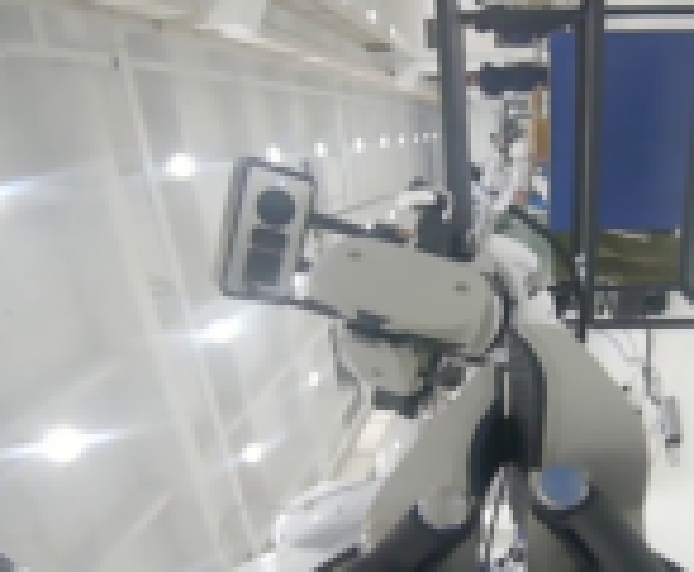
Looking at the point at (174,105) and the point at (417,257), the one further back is the point at (174,105).
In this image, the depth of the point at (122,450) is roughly 15.0 ft.
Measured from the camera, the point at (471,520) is 0.3 ft away.
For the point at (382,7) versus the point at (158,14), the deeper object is the point at (382,7).
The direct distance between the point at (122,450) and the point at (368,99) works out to 16.5 ft.
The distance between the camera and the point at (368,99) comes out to 23.6 ft.
